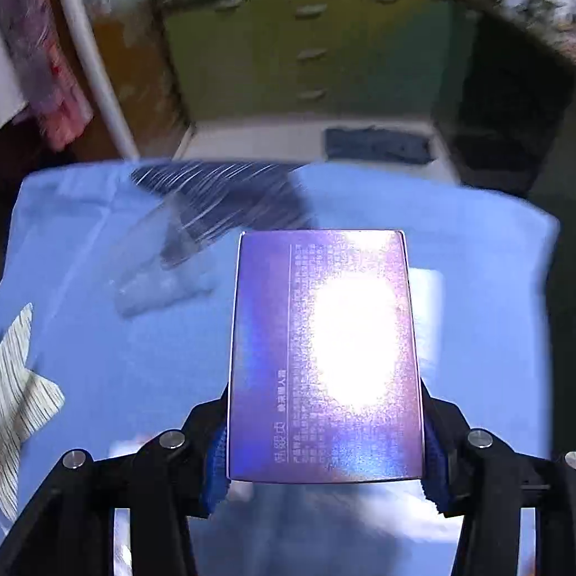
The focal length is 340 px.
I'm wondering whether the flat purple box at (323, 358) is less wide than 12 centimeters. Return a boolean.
true

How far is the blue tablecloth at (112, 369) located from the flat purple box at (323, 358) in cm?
approximately 22.5 centimeters

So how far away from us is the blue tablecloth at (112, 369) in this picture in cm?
approximately 23.3 centimeters

